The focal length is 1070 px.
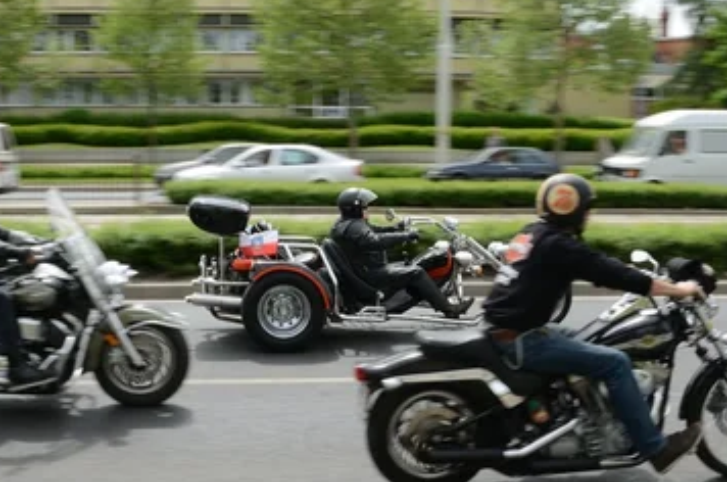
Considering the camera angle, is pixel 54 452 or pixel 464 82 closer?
pixel 54 452

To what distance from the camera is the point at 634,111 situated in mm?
74982

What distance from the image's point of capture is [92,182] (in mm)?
25381

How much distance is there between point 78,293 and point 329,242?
3063mm

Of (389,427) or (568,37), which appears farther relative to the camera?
(568,37)

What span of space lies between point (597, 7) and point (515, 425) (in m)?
34.7

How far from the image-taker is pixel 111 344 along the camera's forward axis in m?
7.32

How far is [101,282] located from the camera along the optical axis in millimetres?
7319

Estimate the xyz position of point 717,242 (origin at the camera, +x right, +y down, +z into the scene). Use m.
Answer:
(4.47, 0.02, 13.81)

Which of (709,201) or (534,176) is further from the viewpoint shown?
(534,176)

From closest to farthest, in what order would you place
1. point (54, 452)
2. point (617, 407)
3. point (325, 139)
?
1. point (617, 407)
2. point (54, 452)
3. point (325, 139)

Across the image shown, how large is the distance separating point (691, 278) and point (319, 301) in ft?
13.8

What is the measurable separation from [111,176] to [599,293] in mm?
18936

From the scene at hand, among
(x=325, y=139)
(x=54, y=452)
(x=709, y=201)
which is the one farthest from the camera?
(x=325, y=139)

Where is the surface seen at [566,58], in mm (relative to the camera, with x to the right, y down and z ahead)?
(7271, -6550, 39142)

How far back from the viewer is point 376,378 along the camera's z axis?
18.5 feet

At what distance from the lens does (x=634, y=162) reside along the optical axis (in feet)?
90.0

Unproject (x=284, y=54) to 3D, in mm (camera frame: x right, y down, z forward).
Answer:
(-2895, -6848, 39401)

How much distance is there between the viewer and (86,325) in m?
7.27

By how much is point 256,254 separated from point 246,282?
0.29 meters

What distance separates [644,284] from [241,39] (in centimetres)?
6410

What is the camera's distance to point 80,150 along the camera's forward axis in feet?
149

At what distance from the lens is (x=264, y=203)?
70.5 feet
